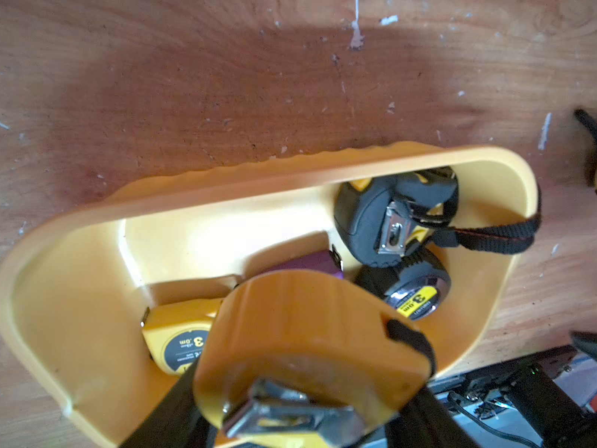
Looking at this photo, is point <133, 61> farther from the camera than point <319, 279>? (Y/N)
Y
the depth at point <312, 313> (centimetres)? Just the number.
6.4
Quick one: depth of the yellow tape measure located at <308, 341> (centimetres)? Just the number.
5.9
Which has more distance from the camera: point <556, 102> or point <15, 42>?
point <556, 102>
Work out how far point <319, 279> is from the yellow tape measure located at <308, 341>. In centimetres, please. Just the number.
1.7
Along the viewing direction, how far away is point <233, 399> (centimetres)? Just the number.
6.3
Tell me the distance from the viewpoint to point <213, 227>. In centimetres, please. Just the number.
16.4
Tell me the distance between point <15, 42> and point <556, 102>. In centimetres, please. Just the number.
32.5
